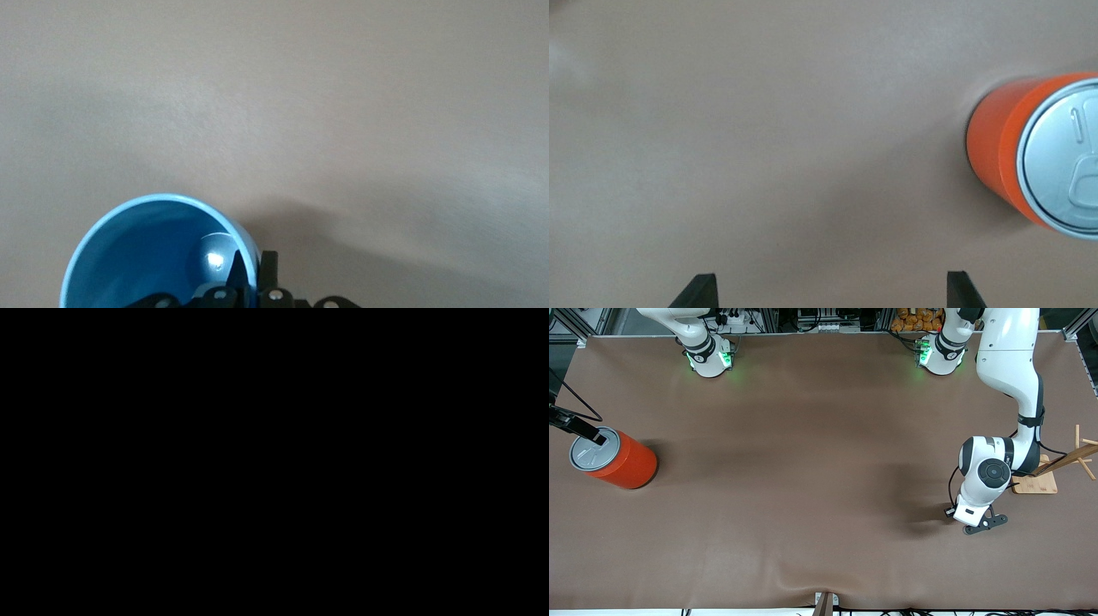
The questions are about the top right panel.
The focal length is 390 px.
how should the end effector move to reach the orange-red can at (1007, 150), relative to itself
Report lengths in meters. Answer in a sentence.

0.172 metres to the right, 0.015 metres up and 0.253 metres forward to get there.

